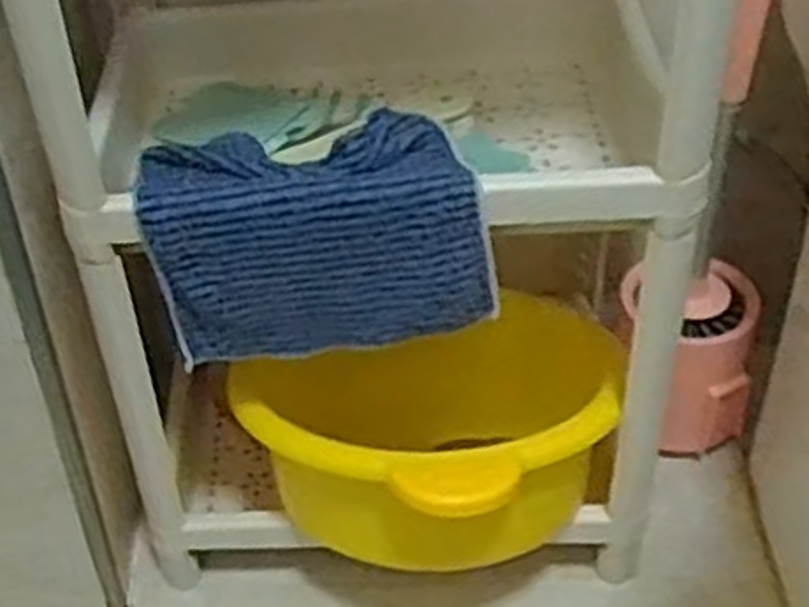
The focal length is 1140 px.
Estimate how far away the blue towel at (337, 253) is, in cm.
66.6
